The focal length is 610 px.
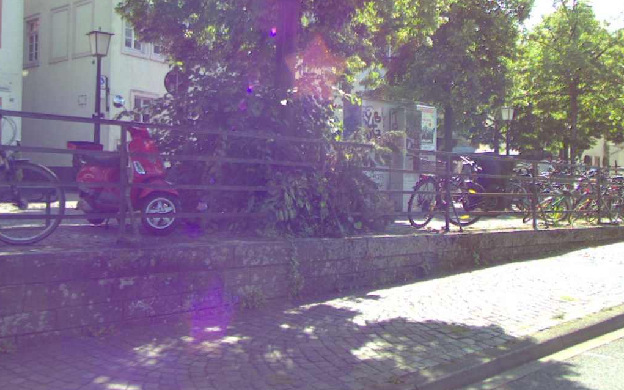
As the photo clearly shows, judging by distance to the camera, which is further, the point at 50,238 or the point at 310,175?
the point at 310,175

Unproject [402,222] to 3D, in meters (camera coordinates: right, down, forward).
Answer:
(1.30, 0.38, 9.39)

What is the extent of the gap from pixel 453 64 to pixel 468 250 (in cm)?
1160

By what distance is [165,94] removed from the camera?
709cm

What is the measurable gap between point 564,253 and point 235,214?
5.73 meters

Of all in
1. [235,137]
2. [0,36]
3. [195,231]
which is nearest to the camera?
[195,231]

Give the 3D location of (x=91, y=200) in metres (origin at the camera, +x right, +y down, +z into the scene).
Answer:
(-2.52, 0.07, 6.68)

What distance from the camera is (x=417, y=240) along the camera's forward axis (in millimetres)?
7592

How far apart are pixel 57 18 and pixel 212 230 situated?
20.3m

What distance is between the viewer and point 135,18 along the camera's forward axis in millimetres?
12927

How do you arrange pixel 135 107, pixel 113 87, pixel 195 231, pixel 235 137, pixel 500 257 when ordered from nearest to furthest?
pixel 195 231
pixel 235 137
pixel 135 107
pixel 500 257
pixel 113 87

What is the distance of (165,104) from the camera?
7104 millimetres

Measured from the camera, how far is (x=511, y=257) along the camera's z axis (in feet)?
30.1

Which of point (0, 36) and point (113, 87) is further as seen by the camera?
point (113, 87)

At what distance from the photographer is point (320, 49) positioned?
1412 centimetres

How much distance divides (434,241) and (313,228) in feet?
5.64

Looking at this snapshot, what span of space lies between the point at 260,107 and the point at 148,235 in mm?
1981

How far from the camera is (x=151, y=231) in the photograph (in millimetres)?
6037

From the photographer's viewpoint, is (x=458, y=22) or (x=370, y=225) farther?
(x=458, y=22)

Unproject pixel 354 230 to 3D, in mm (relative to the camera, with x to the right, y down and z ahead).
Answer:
(478, 392, 7402)

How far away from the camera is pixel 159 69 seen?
76.2 feet

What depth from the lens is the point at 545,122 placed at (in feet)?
107

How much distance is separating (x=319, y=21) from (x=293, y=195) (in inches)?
150
